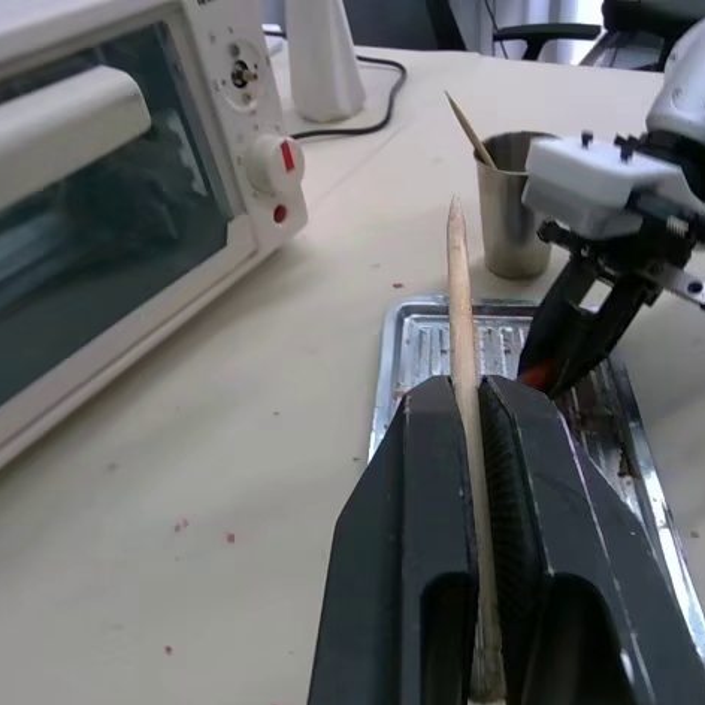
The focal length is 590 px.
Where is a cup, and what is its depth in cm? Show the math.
Pixel: (517, 254)
Edges: (512, 132), (512, 278)
Size in the image = 278 − 132 = 146 px
Physical size ≈ 9.6 cm
Depth = focal length × physical size / size in the image = 590 × 9.6 / 146 = 38.8 cm
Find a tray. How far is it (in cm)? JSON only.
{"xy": [599, 410], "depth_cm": 31.5}
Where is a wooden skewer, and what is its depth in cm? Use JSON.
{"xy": [487, 687], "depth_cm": 7.0}
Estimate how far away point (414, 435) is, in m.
0.076
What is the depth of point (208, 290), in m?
0.374
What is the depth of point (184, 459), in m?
0.324
